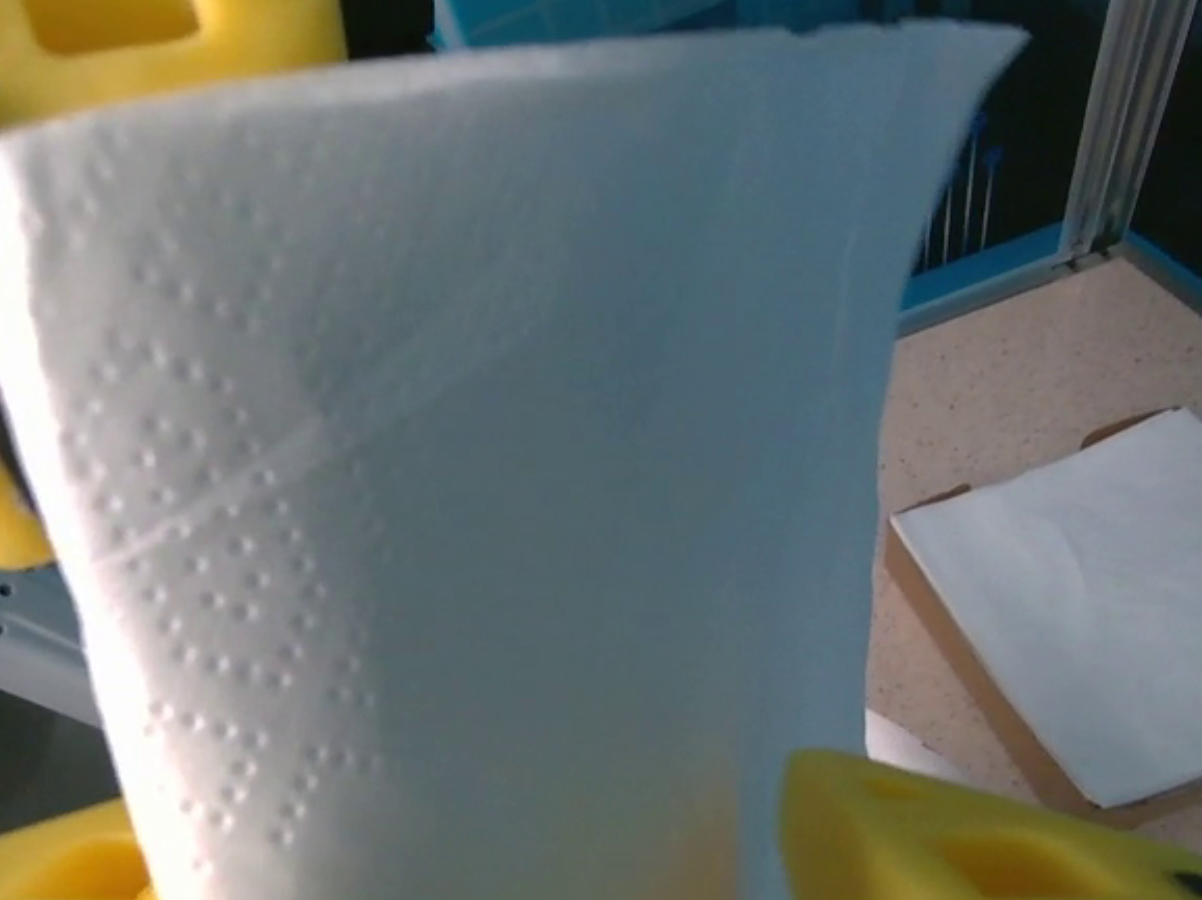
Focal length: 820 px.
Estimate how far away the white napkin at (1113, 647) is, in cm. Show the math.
Real span ≈ 20.7 cm
Endpoints: (1044, 466), (1168, 788)
Span in pixels = √((1168 − 1044)² + (788 − 466)²) = 345 px
Distance = focal length × real span ÷ span in pixels = 820 × 20.7 ÷ 345 = 49.2 cm
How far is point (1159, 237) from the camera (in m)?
0.706
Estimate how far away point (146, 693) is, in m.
0.049
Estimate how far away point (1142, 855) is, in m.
0.064
